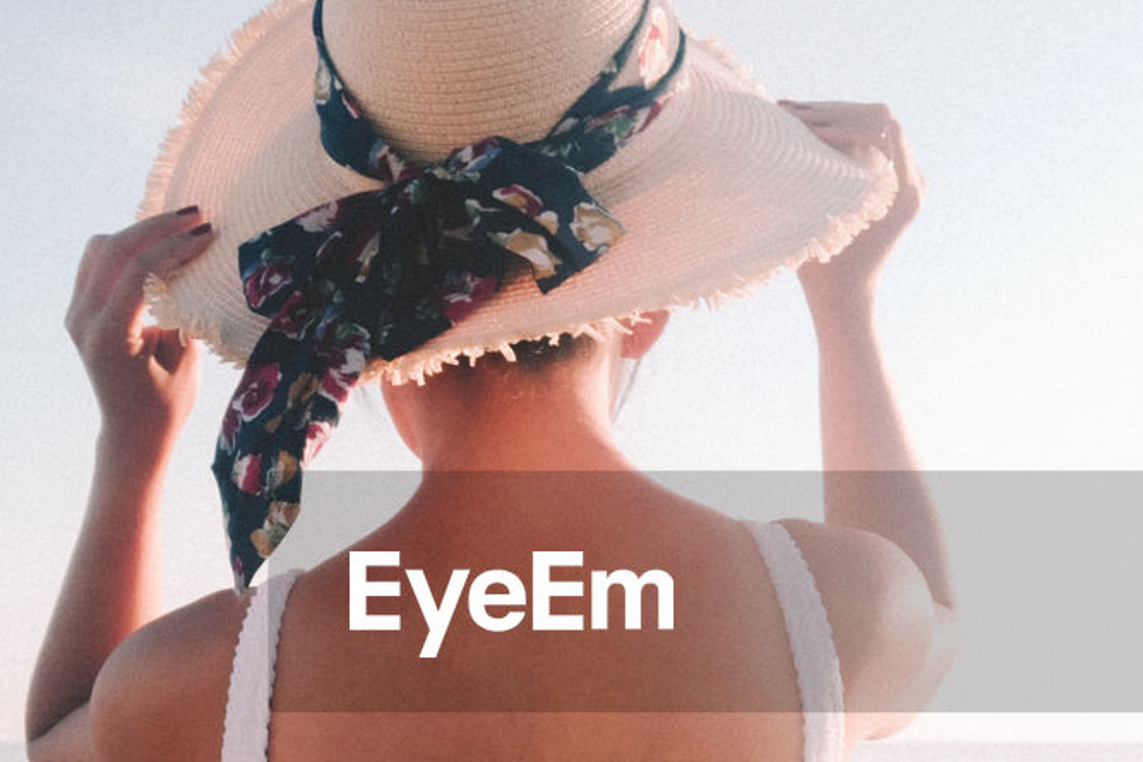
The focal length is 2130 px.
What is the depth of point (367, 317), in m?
1.025
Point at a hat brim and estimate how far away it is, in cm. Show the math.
Pixel: (660, 190)
Endpoints: (146, 190), (890, 204)
Size in pixels = sqrt((890 - 146)^2 + (204 - 190)^2) = 744 px
True size ≈ 39.5 cm
Distance = focal length * true size / size in pixels = 2130 * 39.5 / 744 = 113.1 cm
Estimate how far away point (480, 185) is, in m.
1.023
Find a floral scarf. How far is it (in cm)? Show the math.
Pixel: (412, 262)
Endpoints: (215, 459), (667, 9)
Size in pixels = sqrt((667 - 215)^2 + (459 - 9)^2) = 638 px
True size ≈ 31.3 cm
Distance = focal length * true size / size in pixels = 2130 * 31.3 / 638 = 104.5 cm
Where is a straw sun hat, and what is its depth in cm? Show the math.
Pixel: (511, 71)
Endpoints: (194, 89), (891, 168)
Size in pixels = sqrt((891 - 194)^2 + (168 - 89)^2) = 701 px
True size ≈ 35.0 cm
Distance = focal length * true size / size in pixels = 2130 * 35.0 / 701 = 106.3 cm
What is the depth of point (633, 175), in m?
1.089
